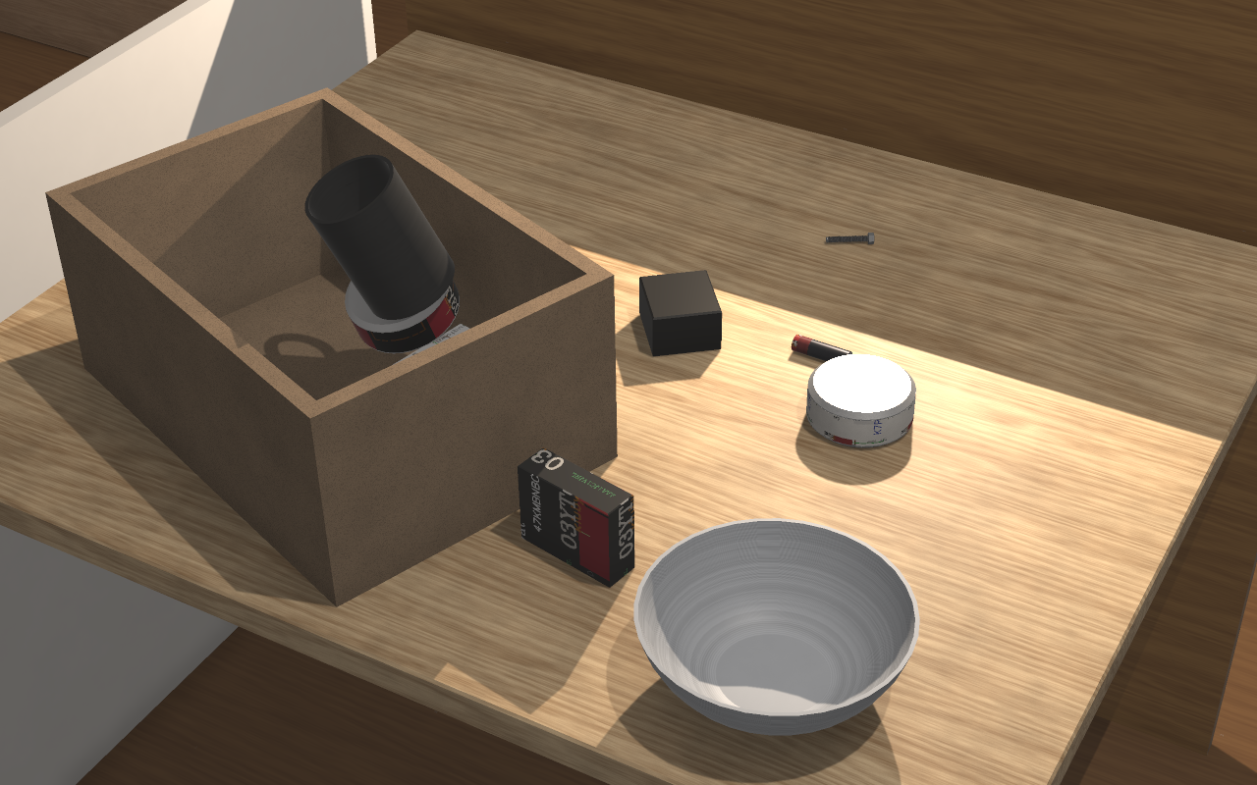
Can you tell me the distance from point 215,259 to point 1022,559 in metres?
0.711

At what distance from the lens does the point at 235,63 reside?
6.423 ft

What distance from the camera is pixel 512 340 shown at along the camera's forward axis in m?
1.364

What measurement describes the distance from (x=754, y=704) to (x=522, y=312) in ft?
1.043

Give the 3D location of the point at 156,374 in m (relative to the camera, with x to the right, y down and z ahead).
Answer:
(-0.359, -0.014, 1.472)

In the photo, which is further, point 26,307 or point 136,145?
point 136,145

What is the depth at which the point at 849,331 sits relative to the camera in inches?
64.46

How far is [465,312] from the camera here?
157.5 cm

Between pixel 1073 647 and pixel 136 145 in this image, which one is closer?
pixel 1073 647

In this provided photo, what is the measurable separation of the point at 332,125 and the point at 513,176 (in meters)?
0.262

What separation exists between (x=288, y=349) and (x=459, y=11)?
1.901ft

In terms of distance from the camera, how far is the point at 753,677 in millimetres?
1308

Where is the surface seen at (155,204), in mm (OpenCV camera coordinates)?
(-382, -152, 1561)

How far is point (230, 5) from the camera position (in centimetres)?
192.4

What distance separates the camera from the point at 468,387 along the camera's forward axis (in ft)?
4.453

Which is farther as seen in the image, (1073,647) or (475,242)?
(475,242)

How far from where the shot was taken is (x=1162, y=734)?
2.107 m

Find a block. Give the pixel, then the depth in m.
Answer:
(680,313), 1.591 m

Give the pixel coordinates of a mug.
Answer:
(380, 236)
